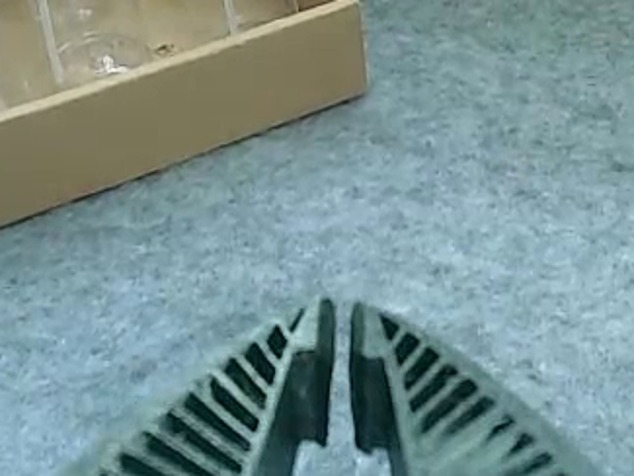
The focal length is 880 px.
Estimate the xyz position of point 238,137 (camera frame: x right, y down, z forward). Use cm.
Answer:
(-2.7, -3.5, 30.4)

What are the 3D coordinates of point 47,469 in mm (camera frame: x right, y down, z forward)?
(-66, 56, 232)

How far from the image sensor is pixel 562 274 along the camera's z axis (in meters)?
0.25

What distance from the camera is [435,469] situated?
9.3 cm

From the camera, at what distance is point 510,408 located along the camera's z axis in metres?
0.10

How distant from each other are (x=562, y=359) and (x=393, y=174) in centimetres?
8.6

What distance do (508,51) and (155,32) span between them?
0.14m

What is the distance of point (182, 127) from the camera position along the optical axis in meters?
0.29

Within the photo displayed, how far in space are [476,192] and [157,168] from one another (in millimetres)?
107

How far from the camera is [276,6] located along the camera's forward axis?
335mm

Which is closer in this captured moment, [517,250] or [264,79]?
[517,250]

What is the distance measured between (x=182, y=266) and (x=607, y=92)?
0.16m

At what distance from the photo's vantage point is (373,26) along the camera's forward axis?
0.34m

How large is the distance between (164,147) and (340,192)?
6.0 cm

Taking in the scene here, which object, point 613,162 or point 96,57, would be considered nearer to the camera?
point 613,162

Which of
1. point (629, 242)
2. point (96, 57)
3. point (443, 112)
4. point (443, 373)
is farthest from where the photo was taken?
point (96, 57)

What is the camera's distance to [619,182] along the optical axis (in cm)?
26.9

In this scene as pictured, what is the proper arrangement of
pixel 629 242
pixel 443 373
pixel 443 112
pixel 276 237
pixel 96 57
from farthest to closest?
pixel 96 57, pixel 443 112, pixel 276 237, pixel 629 242, pixel 443 373

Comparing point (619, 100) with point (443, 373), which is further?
point (619, 100)

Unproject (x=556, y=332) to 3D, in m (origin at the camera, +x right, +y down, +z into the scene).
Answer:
(0.065, 0.026, 0.236)

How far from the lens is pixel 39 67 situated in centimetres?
34.2

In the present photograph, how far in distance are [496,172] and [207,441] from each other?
0.20 metres

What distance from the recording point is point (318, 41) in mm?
287
